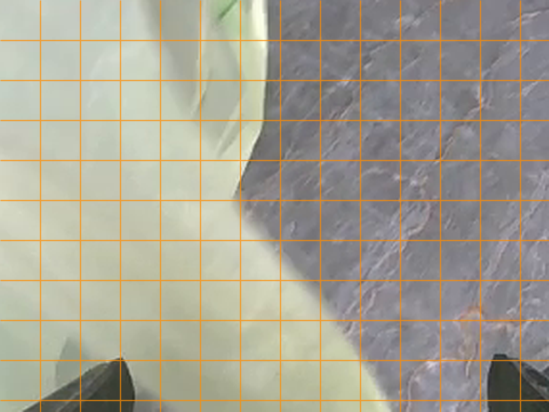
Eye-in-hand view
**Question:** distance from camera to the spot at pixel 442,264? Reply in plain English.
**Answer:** In camera coordinates, the spot at pixel 442,264 has a depth of 32 centimetres.

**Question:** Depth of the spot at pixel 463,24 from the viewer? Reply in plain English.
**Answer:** The estimated depth of the spot at pixel 463,24 from the camera is 35 centimetres.

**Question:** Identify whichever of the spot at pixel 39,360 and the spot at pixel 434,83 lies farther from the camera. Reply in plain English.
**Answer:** Between the spot at pixel 434,83 and the spot at pixel 39,360, the one that lies farther from the camera is the spot at pixel 434,83.

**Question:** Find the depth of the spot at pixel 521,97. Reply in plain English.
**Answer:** Looking through the camera, the spot at pixel 521,97 is about 35 centimetres away.

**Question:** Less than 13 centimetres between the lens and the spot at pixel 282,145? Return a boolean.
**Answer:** false

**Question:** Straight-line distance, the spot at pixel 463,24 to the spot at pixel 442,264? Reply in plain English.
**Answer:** A straight line from the spot at pixel 463,24 to the spot at pixel 442,264 would be 11 centimetres long.

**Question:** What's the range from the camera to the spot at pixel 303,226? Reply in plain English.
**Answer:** In this image, the depth of the spot at pixel 303,226 is roughly 31 centimetres.

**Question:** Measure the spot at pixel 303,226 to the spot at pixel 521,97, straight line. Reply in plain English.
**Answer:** The vector from the spot at pixel 303,226 to the spot at pixel 521,97 has a length of 12 centimetres.

